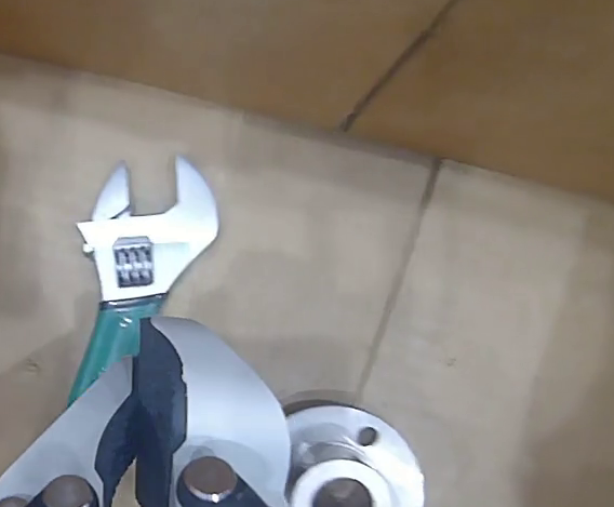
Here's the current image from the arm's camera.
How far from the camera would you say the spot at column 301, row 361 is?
About 174 millimeters.
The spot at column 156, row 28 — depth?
The camera is 134 millimeters from the spot at column 156, row 28.
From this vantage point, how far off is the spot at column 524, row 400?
Looks like 187 millimeters.
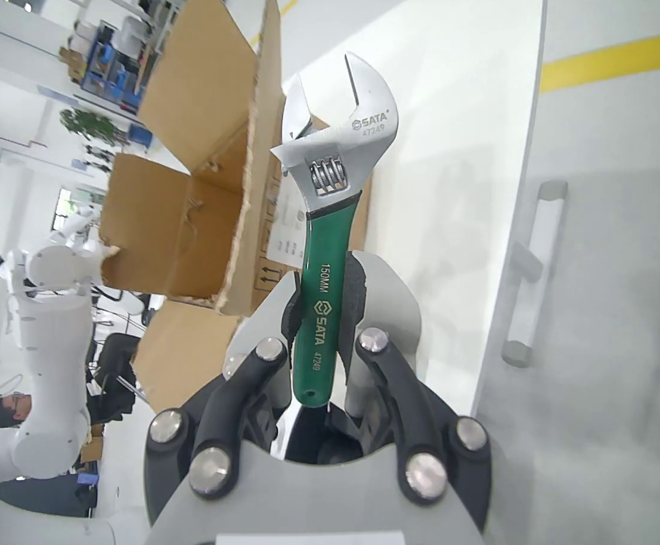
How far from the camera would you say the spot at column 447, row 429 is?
About 70 millimeters.
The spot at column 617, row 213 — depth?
The camera is 628 millimeters from the spot at column 617, row 213.
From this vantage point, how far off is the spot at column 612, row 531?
Looks like 520 millimeters.
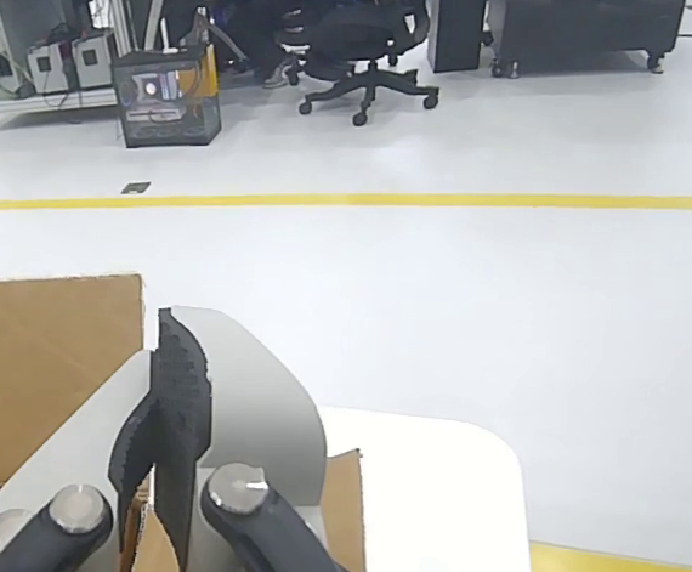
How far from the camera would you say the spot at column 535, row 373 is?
About 1520 millimeters.
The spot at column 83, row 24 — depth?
The camera is 3320 millimeters from the spot at column 83, row 24.
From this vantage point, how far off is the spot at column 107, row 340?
Looks like 279 millimeters.
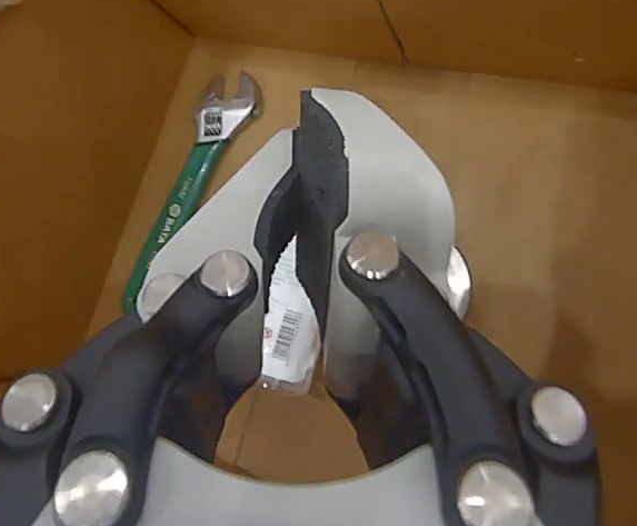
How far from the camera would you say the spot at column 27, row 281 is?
About 269 millimeters.
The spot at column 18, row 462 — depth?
The camera is 70 millimeters from the spot at column 18, row 462.
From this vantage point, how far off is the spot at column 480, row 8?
Looks like 194 millimeters.
